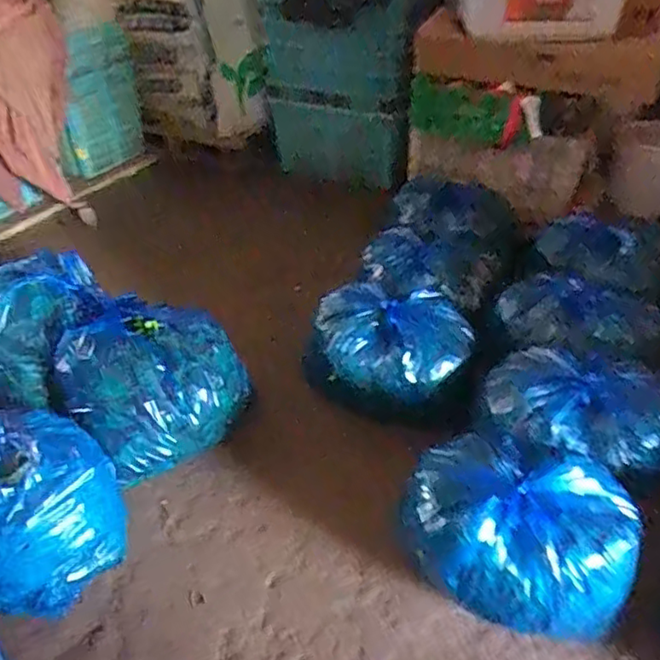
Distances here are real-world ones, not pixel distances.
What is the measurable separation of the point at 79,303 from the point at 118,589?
737mm

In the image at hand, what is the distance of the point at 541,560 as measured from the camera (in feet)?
3.53

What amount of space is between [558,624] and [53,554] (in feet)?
3.13

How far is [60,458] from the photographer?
1.25 meters

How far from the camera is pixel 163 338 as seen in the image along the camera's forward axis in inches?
59.96

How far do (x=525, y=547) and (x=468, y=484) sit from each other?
0.14m

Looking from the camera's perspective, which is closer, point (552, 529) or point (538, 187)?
point (552, 529)

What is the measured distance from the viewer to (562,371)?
136.6 centimetres

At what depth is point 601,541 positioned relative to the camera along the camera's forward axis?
3.535 feet

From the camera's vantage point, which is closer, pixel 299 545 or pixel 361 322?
pixel 299 545

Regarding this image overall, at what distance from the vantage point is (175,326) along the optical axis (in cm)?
153.5

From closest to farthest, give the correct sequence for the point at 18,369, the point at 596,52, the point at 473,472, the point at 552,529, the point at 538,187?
1. the point at 552,529
2. the point at 473,472
3. the point at 18,369
4. the point at 596,52
5. the point at 538,187

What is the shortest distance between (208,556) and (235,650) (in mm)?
222

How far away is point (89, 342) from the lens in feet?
4.84

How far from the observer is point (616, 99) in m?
2.10

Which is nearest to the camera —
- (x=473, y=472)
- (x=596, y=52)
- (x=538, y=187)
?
(x=473, y=472)

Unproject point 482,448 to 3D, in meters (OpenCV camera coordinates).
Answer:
(0.312, 0.242, 1.275)

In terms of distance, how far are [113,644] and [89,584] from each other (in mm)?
134

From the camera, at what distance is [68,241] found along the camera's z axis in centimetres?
263.2

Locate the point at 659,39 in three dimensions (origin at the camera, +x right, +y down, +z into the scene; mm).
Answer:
(1060, -934, 2003)

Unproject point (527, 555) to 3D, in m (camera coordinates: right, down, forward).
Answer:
(0.345, 0.394, 1.088)

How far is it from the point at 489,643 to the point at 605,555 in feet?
1.04

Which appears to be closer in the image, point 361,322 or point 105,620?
point 105,620
